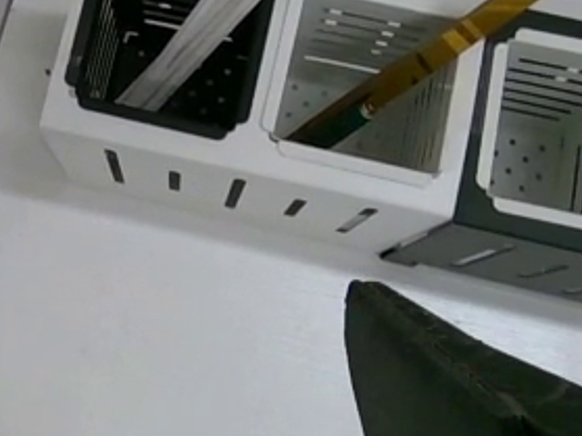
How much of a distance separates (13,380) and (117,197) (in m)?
0.123

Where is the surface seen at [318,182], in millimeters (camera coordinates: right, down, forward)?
(11, -16, 365)

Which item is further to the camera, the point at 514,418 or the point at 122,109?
the point at 122,109

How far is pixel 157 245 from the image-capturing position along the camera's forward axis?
477 millimetres

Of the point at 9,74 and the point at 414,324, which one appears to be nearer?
the point at 414,324

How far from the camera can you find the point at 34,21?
0.490m

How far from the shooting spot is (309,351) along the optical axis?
479mm

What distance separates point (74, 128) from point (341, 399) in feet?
0.742

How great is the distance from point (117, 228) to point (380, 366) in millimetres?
365

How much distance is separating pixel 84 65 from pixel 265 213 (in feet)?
0.427

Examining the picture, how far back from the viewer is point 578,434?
0.082m

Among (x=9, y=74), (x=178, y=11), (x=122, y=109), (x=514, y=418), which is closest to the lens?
(x=514, y=418)

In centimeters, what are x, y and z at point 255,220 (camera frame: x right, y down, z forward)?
(-2.1, 0.1, 46.7)

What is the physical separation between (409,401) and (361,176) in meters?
0.256

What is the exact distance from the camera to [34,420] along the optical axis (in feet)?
1.474

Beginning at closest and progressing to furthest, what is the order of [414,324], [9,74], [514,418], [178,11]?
[514,418], [414,324], [178,11], [9,74]

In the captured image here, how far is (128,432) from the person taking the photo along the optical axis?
1.497 ft

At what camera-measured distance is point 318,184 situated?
365mm

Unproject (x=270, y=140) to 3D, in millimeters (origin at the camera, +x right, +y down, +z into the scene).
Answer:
(-10, -34, 365)

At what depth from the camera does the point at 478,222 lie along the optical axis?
0.371 m

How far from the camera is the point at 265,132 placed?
365mm

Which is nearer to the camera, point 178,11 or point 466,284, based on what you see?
point 178,11

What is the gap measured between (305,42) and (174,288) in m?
0.158
